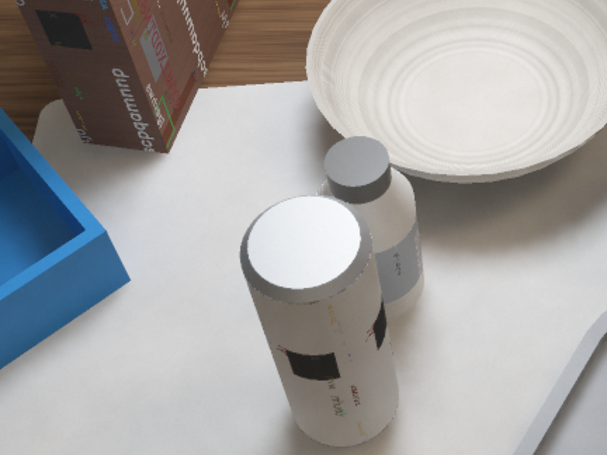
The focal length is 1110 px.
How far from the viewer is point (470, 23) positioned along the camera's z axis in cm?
67.4

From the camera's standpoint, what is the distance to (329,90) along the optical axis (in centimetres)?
62.8

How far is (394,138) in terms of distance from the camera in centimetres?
63.1

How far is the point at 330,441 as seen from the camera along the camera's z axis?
0.522 meters

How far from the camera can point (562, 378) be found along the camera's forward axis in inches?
20.45

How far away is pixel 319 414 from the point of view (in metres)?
0.502

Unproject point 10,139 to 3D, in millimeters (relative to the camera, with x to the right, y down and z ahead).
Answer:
(-162, -49, 623)

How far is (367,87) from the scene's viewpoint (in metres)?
0.652

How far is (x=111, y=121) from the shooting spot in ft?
2.133

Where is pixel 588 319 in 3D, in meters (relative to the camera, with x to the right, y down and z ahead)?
(0.142, 0.046, 0.550)

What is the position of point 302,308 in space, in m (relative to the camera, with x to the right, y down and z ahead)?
(0.000, 0.031, 0.429)

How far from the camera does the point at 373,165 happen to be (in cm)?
50.2
